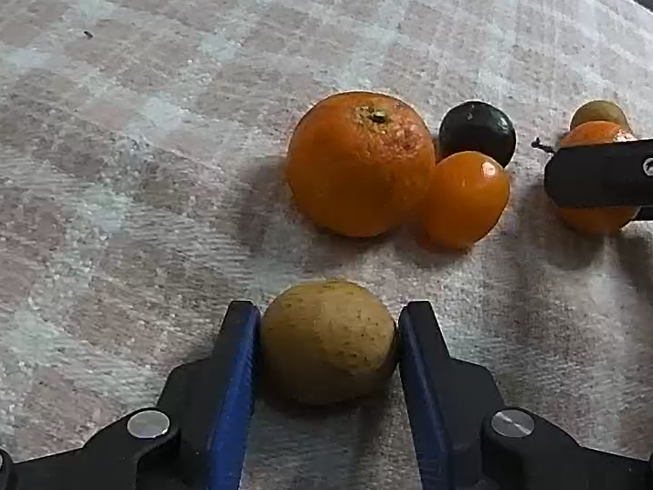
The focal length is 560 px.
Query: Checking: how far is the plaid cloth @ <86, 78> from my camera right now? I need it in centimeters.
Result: 16 cm.
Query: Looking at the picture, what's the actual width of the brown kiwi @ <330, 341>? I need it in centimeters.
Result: 3 cm.
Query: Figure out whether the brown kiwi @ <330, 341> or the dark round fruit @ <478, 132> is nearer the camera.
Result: The brown kiwi.
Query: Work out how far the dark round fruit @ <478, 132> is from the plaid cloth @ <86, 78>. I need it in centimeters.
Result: 12 cm.
